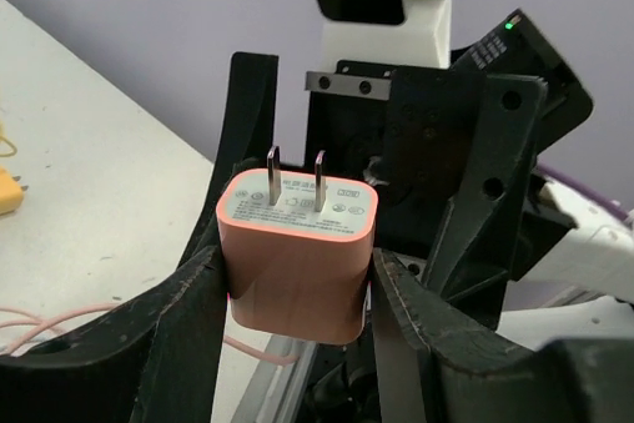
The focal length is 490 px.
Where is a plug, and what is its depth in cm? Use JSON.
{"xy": [295, 231], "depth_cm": 12.5}
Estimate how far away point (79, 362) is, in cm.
6.3
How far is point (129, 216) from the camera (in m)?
0.534
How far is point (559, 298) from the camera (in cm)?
71.0
